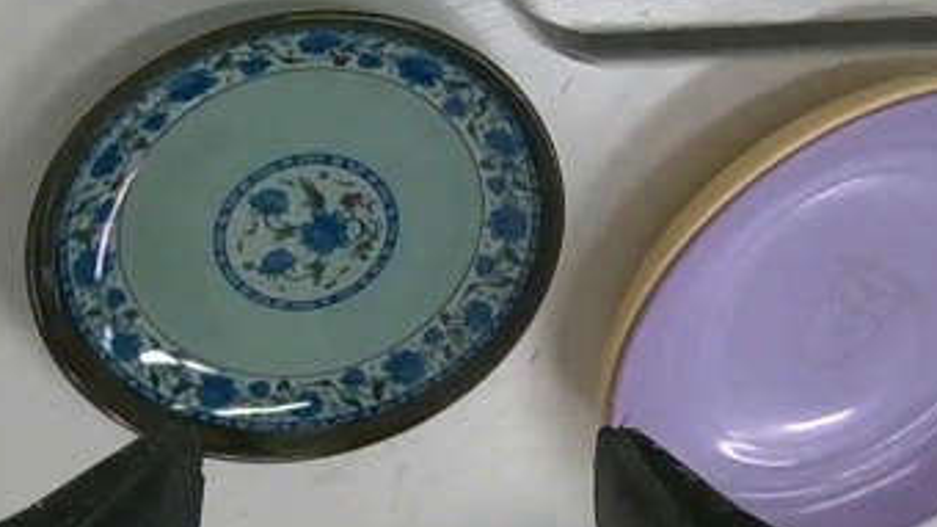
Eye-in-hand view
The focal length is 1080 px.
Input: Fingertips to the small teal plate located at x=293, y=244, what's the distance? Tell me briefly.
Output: The gap is 0.172 metres.
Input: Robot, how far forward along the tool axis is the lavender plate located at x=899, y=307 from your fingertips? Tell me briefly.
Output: Around 0.171 metres to go.
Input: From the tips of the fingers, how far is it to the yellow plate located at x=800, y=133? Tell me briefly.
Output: Around 0.209 metres to the yellow plate located at x=800, y=133.
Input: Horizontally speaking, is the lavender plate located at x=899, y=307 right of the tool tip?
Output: yes
